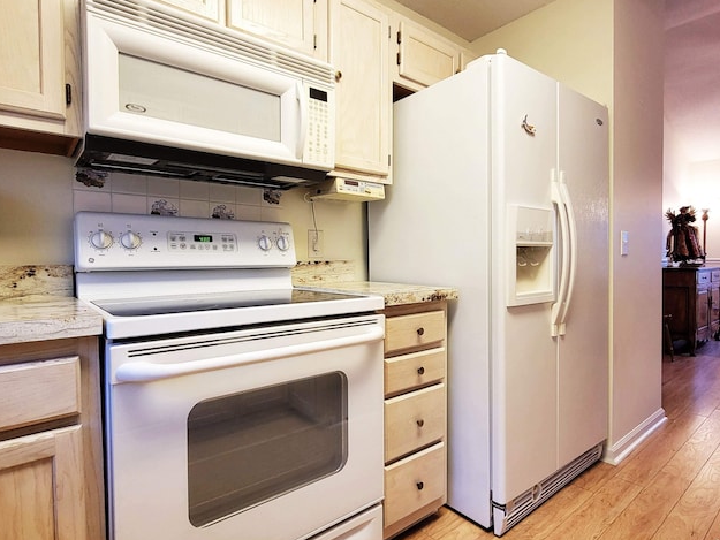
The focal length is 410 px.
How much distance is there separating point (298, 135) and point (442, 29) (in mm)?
1572

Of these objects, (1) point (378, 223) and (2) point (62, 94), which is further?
(1) point (378, 223)

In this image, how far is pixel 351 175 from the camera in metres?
1.67

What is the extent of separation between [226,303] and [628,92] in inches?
87.1

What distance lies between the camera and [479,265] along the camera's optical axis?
60.0 inches

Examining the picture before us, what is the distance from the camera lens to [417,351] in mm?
1494

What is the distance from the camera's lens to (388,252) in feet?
6.28

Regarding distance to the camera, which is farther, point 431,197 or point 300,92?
point 431,197

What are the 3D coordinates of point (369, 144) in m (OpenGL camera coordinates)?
(0.04, 0.52, -1.69)

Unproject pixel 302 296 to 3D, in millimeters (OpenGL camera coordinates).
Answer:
(-189, -87, -1356)

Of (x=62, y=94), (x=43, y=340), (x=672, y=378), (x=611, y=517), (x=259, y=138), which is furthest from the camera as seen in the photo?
(x=672, y=378)

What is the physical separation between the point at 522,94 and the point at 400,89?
0.59 metres

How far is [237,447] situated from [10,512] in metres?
0.44

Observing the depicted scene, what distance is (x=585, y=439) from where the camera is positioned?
1.85m

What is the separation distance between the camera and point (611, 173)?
2.00m

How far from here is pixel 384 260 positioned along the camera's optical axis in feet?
6.38

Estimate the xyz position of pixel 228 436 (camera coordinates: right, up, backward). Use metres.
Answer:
(-0.33, -0.42, -1.04)

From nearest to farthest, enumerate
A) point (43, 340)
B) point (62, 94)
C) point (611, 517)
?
point (43, 340), point (62, 94), point (611, 517)

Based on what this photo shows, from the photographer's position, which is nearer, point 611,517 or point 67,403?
point 67,403

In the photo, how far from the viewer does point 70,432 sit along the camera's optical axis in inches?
33.3

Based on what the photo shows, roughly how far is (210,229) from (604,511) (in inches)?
73.4

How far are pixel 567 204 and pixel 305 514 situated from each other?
4.77 ft

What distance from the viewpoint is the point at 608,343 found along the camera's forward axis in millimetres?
2014
